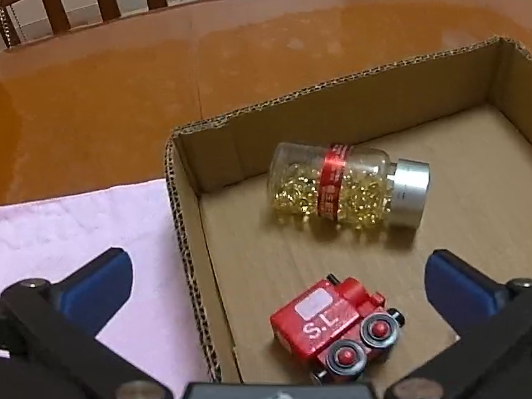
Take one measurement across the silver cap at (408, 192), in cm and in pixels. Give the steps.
Actual size ~ 3.8 cm
Edge pixels: (404, 226), (413, 161)
Apparent size = sqrt((413 - 404)**2 + (226 - 161)**2) = 66 px
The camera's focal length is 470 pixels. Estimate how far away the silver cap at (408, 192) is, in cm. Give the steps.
Distance from the camera = focal length * actual size / apparent size = 470 * 3.8 / 66 = 27.1 cm
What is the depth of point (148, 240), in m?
0.30
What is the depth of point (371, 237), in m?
0.28
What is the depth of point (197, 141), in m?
0.28
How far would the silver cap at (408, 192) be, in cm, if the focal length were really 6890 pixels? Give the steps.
Distance from the camera = focal length * actual size / apparent size = 6890 * 3.8 / 66 = 396.7 cm
